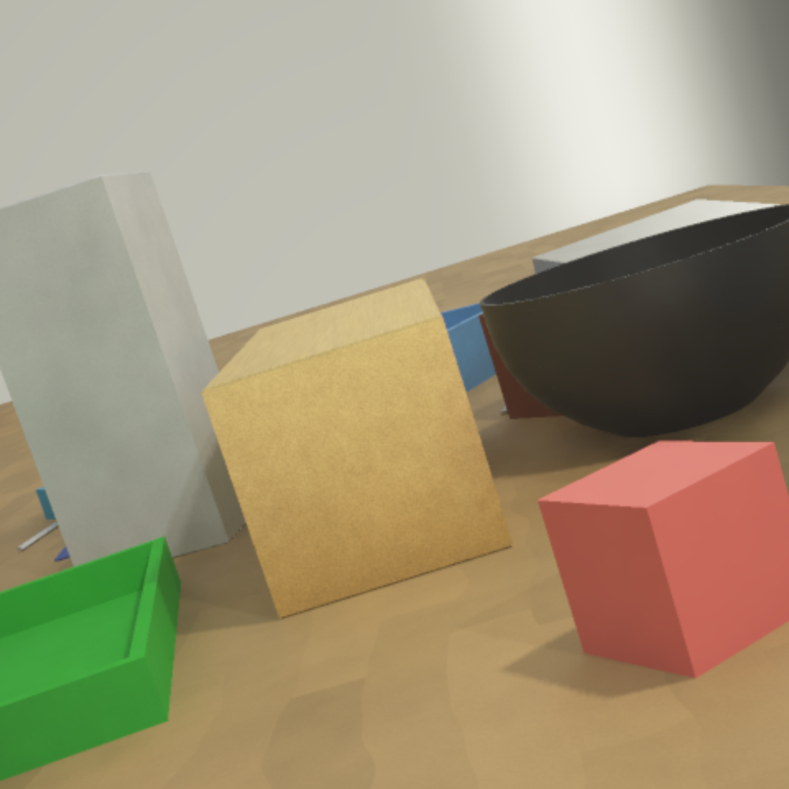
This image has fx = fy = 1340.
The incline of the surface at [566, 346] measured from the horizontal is 81 degrees.
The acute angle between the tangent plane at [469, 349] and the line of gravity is 0 degrees.
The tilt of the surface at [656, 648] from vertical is 0 degrees.
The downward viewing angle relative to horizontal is 8 degrees.
